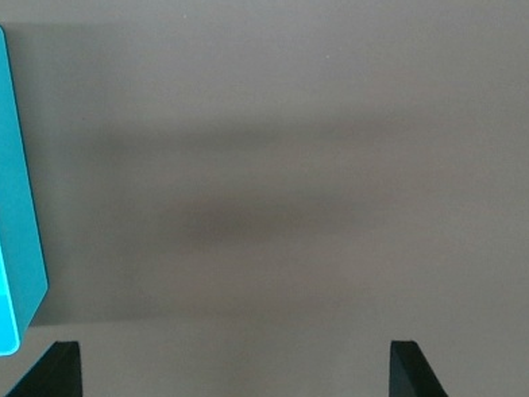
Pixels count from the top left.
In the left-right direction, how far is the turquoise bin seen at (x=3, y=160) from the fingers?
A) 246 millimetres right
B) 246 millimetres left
B
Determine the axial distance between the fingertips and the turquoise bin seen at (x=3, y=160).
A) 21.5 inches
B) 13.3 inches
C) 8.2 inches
B
